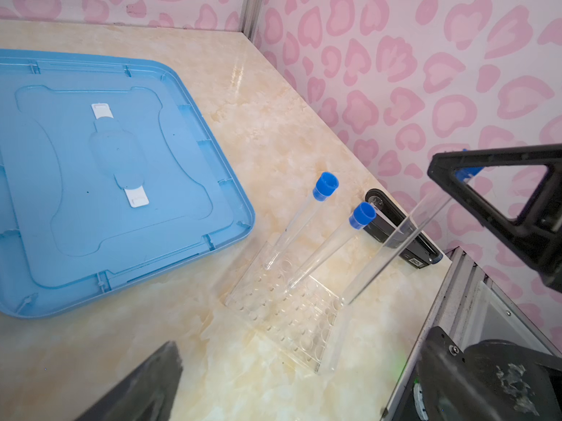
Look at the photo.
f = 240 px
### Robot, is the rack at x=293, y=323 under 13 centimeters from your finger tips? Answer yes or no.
No

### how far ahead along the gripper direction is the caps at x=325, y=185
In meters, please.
0.119 meters

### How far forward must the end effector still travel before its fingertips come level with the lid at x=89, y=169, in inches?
8.5 inches

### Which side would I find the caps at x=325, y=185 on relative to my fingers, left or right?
Right

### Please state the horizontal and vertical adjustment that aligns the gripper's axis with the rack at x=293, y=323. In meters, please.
0.001 meters left, 0.151 meters down

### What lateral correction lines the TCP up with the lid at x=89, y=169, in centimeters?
23.6 centimeters left

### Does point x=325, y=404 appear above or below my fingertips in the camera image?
Below

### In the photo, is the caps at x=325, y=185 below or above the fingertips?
Above

